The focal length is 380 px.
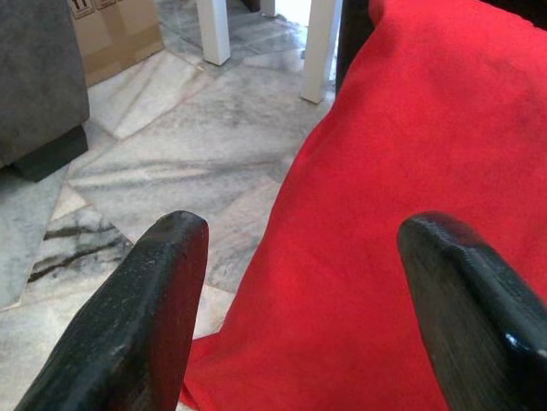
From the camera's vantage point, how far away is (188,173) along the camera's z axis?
74.5cm

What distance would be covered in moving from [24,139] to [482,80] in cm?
67.7

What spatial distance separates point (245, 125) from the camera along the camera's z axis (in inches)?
32.42

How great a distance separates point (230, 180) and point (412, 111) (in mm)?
493

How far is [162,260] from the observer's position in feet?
0.239

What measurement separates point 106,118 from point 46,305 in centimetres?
41.9

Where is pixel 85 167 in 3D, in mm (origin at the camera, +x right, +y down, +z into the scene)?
(-377, -77, 749)

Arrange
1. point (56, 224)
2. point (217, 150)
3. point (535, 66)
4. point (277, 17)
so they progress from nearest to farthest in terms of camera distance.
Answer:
point (535, 66), point (56, 224), point (217, 150), point (277, 17)

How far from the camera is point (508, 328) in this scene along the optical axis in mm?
58

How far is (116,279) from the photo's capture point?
0.067 metres

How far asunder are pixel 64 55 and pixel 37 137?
151 millimetres

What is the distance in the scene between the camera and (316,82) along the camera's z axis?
82.7 centimetres

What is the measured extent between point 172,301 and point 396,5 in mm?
321

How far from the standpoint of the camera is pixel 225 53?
0.926m

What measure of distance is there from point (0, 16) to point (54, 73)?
105 mm

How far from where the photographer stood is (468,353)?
0.217ft

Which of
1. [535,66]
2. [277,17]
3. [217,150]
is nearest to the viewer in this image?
[535,66]

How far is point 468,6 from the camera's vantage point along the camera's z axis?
28.1 cm

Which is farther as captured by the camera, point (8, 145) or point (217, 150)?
point (217, 150)

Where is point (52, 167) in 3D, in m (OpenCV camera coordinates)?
(-0.430, -0.074, 0.727)

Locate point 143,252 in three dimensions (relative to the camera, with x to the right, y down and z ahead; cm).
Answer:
(-2.6, 0.9, 7.6)

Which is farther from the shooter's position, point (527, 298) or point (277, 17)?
point (277, 17)

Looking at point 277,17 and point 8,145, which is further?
point 277,17
